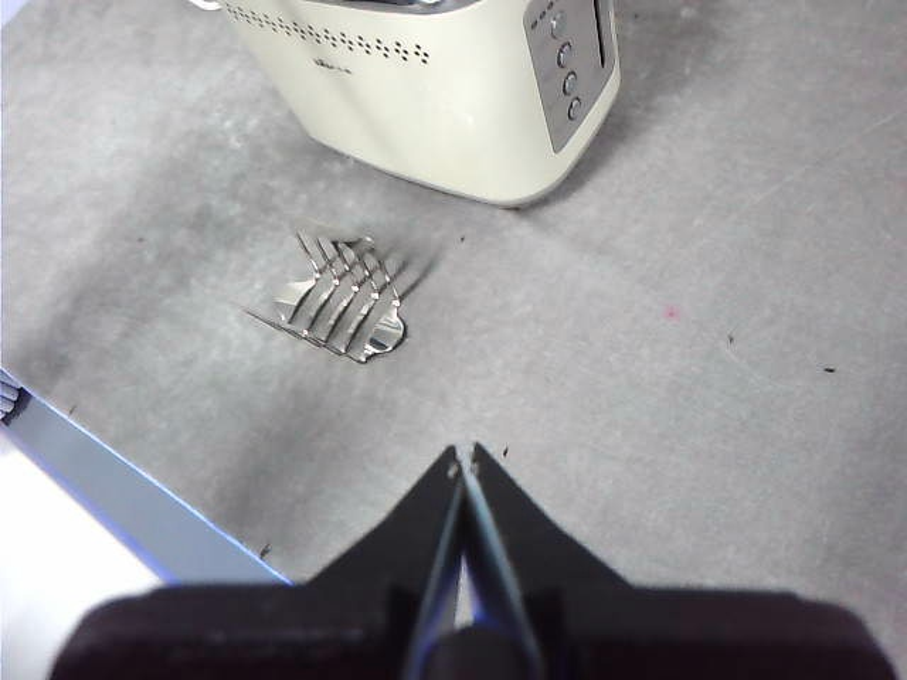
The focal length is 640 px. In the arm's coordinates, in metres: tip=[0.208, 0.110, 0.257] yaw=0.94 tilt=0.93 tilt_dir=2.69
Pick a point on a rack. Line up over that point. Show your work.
Rack: pixel (342, 298)
Where the gripper would land: (574, 634)
Offset right in the image ≈ -0.150 m
Offset up in the image ≈ 0.227 m
Image right, in the arm's axes = (cos(yaw), sin(yaw)) = (cos(0.94), sin(0.94)) = (0.590, 0.808)
Image up, in the arm's axes = (-sin(yaw), cos(yaw)) = (-0.808, 0.590)
Move = offset right * image right + offset up * image up = -0.150 * (0.590, 0.808) + 0.227 * (-0.808, 0.590) = (-0.272, 0.013) m
Goal = tip + move = (0.208, 0.110) + (-0.272, 0.013) = (-0.064, 0.123) m
Distance to move = sqrt((-0.272)^2 + 0.013^2) = 0.272 m
Lined up before moving (within 0.02 m)? 0.272 >= 0.02, so no
